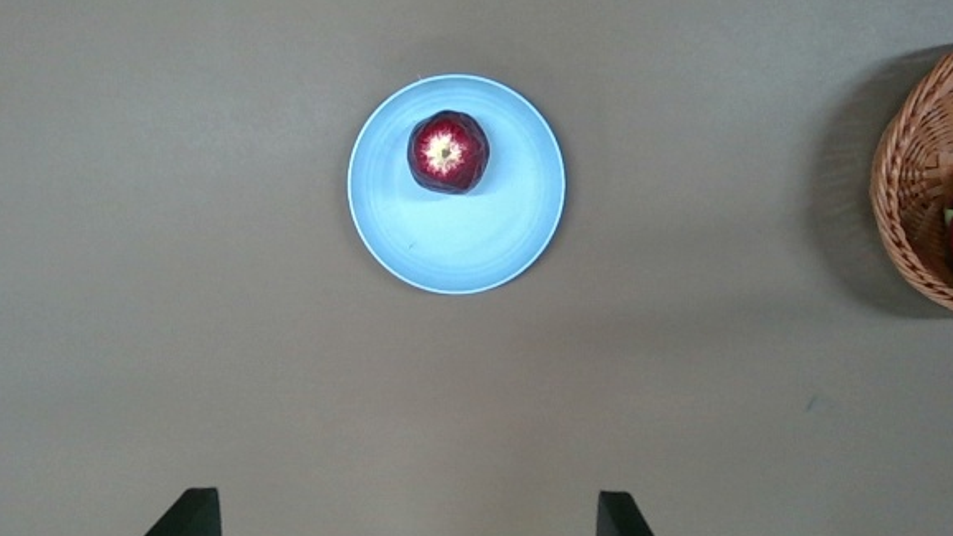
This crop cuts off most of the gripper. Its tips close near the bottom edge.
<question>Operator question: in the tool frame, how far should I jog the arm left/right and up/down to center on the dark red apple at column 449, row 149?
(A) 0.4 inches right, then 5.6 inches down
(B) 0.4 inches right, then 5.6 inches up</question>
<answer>B</answer>
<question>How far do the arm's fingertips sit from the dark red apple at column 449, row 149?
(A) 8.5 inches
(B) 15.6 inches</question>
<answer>B</answer>
